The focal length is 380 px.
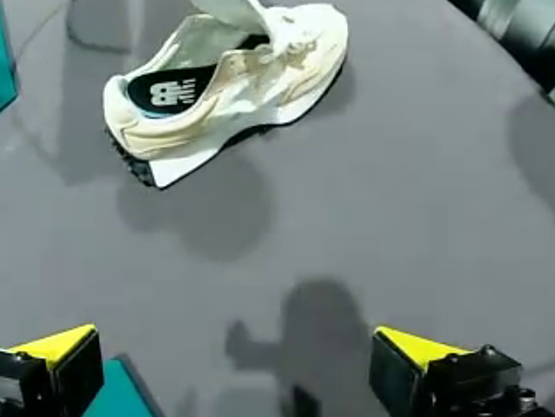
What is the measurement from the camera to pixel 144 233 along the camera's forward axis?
365 millimetres

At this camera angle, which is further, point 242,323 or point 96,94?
point 96,94

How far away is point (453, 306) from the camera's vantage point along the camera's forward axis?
332mm

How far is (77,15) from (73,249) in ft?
1.281

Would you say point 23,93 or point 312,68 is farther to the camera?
point 23,93

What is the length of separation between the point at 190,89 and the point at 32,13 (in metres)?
0.450

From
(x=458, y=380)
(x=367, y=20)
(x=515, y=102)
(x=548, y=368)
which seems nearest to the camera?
(x=458, y=380)

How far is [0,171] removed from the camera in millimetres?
395

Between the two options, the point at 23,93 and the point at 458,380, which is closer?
the point at 458,380

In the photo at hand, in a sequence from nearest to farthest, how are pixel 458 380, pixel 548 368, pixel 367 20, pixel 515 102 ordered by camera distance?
1. pixel 458 380
2. pixel 548 368
3. pixel 515 102
4. pixel 367 20

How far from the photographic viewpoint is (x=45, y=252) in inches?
14.14

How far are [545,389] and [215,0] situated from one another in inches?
20.11

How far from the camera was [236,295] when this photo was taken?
34.3 centimetres

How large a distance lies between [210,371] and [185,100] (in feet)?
0.832

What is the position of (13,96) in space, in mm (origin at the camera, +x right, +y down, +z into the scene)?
(-381, -161, 428)

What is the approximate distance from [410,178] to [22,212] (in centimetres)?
44.6

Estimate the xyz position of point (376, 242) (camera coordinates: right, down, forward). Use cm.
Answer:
(9.6, 3.3, 35.5)

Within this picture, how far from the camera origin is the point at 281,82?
1.172 ft

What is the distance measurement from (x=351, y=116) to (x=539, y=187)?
246 millimetres

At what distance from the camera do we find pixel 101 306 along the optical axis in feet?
1.117

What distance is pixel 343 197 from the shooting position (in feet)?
1.216

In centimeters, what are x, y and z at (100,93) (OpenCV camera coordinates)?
(-22.5, -14.7, 42.5)

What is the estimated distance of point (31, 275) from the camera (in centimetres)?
35.0
